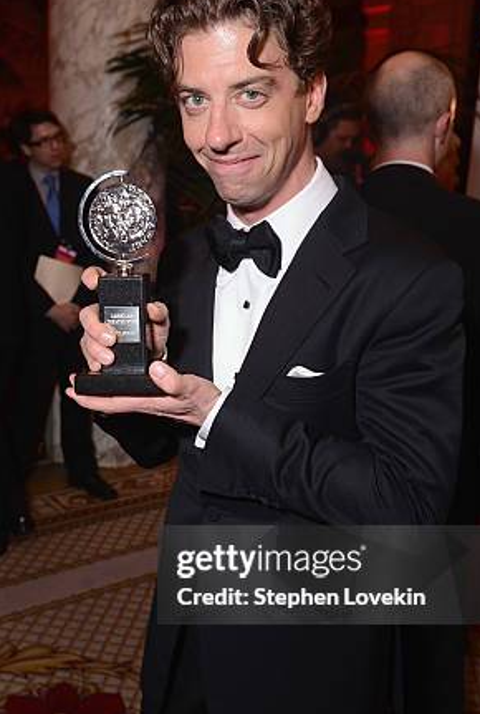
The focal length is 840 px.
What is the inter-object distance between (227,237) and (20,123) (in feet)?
11.3

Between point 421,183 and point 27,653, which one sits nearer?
point 421,183

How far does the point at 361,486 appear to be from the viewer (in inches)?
52.3

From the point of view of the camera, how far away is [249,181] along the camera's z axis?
4.90 ft

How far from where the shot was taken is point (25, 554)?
4136 millimetres

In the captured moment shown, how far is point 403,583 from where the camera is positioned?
165 cm

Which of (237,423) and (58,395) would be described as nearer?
(237,423)

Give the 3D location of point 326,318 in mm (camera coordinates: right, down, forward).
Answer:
(148, -64, 1448)

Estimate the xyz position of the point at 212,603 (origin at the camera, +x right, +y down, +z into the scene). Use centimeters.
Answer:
(-5, 47, 159)

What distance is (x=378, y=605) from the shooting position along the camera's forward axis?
61.2 inches

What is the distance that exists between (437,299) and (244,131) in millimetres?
431

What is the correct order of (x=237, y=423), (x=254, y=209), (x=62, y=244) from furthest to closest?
(x=62, y=244) > (x=254, y=209) > (x=237, y=423)

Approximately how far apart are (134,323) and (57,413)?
4281 mm

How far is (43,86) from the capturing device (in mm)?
15384

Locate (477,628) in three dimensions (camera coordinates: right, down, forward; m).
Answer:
(1.03, 1.18, 3.62)

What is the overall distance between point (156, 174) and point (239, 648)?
4.28 metres

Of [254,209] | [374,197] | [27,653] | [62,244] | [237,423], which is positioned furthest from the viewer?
[62,244]

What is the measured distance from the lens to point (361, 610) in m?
1.53

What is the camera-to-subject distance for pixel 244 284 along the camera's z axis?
64.0 inches

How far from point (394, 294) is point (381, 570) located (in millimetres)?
545

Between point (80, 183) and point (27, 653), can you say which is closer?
point (27, 653)

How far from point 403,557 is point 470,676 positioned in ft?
6.63

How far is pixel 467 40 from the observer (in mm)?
9921
